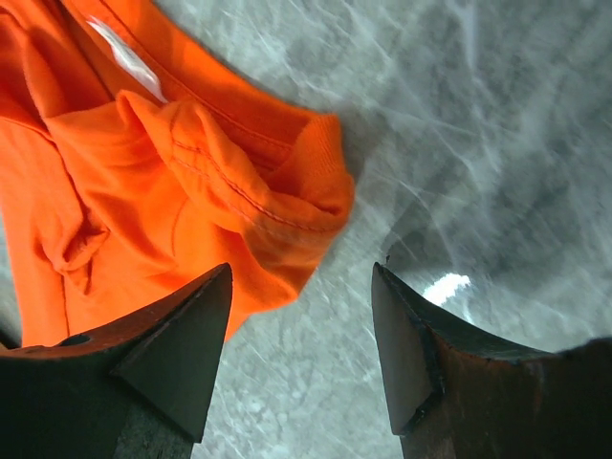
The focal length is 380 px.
Who's closer to the camera, point column 232, row 125 or point column 179, row 314? Format: JSON
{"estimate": "point column 179, row 314"}
Which one is closer up, point column 317, row 292 or point column 157, row 55? Format: JSON
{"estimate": "point column 157, row 55"}
How far from point column 166, row 219 is point column 232, row 125 in inches? Format: JSON
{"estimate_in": 2.5}
Please report the distance between the lens and point column 166, row 219. (in inches) Format: JSON
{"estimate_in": 7.2}
What is the true 3D distance from point column 40, row 109 to point column 157, row 55 in inches? Format: JSON
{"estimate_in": 2.3}
